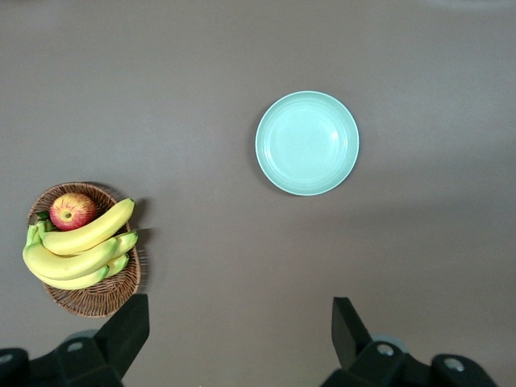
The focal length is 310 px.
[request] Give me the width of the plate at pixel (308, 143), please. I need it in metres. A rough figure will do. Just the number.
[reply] 0.20
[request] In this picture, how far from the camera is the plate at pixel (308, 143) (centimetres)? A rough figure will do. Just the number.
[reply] 62
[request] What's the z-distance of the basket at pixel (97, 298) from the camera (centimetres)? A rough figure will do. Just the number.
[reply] 65
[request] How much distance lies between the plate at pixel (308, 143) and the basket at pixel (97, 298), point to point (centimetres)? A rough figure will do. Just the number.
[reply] 54
